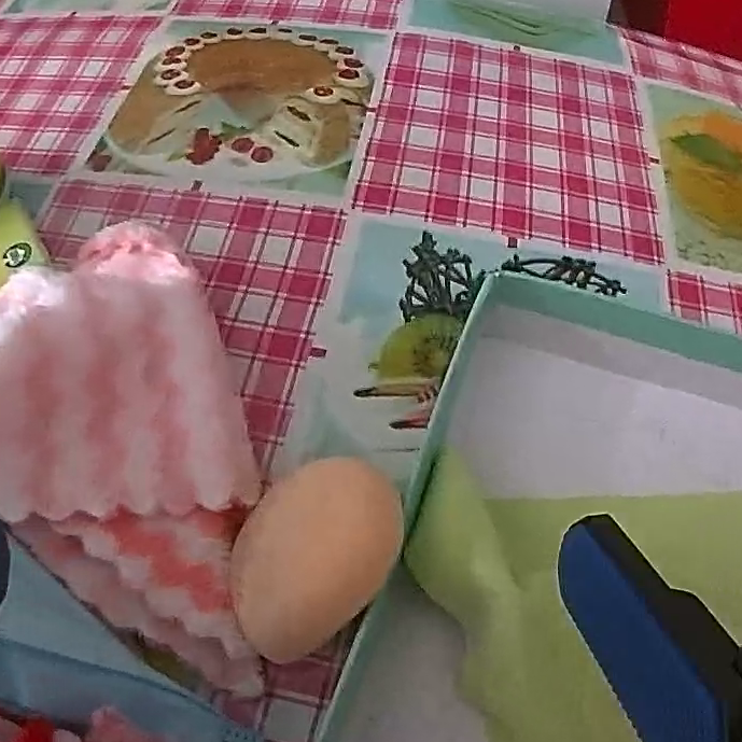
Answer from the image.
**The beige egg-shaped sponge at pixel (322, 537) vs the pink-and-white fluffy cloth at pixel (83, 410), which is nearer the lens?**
the beige egg-shaped sponge

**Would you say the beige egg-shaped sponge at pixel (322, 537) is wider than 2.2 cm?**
yep

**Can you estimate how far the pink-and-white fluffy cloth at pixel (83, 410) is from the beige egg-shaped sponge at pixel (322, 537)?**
~6.6 cm

